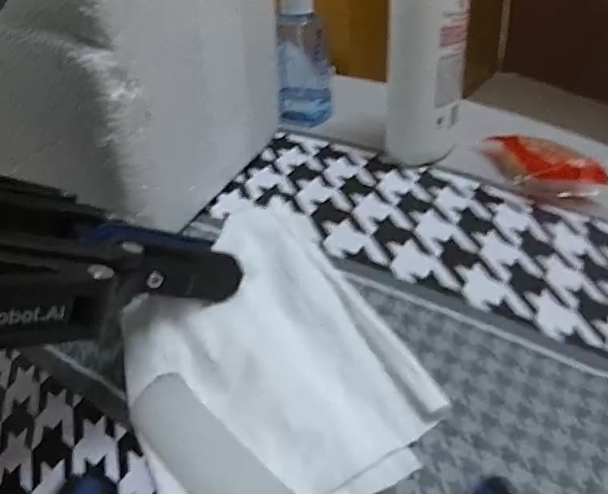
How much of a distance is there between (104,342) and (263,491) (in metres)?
0.100

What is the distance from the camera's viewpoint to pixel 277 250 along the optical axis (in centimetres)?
20.9

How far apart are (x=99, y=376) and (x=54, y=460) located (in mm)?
40

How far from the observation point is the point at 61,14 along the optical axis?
16.1cm

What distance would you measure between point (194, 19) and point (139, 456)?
188 mm

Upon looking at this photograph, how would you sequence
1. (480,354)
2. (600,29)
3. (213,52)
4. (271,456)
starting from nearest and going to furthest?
1. (271,456)
2. (480,354)
3. (213,52)
4. (600,29)

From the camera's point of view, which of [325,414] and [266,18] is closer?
[325,414]

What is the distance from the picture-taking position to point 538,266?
0.227 meters

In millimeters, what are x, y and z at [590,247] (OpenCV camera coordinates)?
(161, -7, 242)

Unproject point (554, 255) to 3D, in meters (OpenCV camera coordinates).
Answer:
(0.132, -0.001, 0.236)

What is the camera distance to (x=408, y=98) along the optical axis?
0.942 ft

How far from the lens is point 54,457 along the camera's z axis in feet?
0.471

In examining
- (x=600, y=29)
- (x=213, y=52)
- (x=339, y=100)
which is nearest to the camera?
(x=213, y=52)

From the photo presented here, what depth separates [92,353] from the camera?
7.29 inches

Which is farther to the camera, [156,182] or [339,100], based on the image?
[339,100]

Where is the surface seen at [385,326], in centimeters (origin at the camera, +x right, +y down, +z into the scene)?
(3.1, 3.0, 18.3)

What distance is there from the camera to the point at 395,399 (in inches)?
6.31

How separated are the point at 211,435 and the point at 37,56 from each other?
0.551 ft

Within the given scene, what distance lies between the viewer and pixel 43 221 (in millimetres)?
157

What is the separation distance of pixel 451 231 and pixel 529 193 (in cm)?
7.8

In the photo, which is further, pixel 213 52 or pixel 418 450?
pixel 213 52

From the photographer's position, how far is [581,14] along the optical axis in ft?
9.226

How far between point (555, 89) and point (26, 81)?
377.3cm
